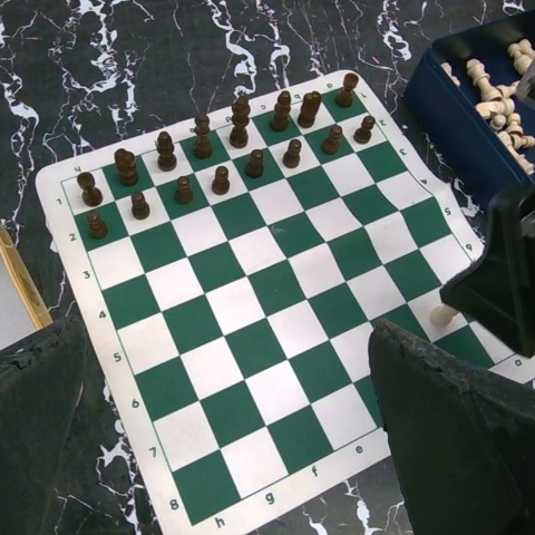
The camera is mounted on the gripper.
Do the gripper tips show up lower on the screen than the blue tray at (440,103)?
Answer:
Yes.
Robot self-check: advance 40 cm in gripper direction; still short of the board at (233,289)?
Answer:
No.
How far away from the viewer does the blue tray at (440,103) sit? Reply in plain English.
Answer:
Its depth is about 43.4 cm.
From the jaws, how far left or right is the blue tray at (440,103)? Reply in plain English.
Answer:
From here, 19.0 cm right.
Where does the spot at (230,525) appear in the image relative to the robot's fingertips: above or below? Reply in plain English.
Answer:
In the image, the spot at (230,525) is below the robot's fingertips.
